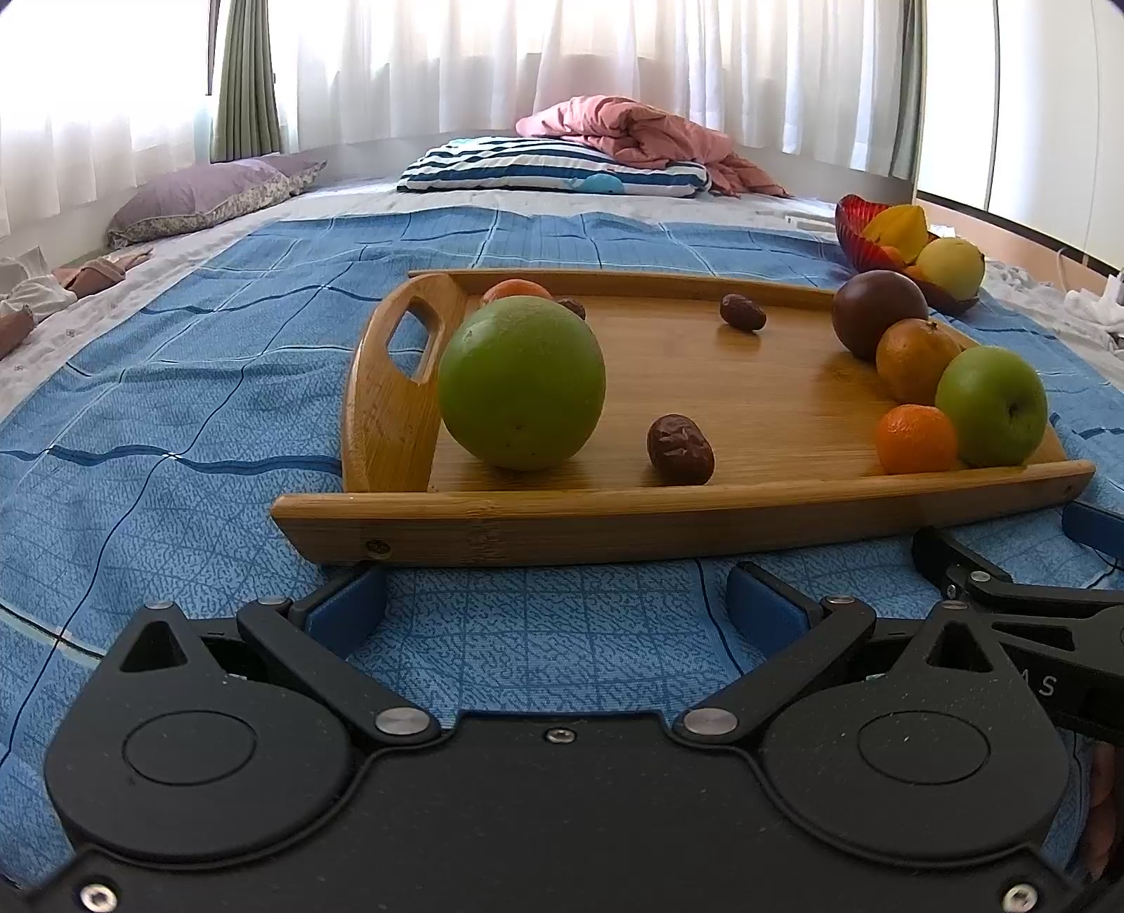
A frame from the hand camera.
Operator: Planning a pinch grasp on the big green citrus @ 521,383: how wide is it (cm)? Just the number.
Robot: 6
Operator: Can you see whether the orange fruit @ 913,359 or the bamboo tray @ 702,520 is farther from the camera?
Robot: orange fruit
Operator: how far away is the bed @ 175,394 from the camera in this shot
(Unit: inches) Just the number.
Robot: 10
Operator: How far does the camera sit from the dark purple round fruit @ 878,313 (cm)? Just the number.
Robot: 26
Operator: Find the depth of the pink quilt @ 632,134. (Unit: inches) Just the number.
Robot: 41
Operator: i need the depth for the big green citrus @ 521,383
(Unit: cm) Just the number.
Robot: 16
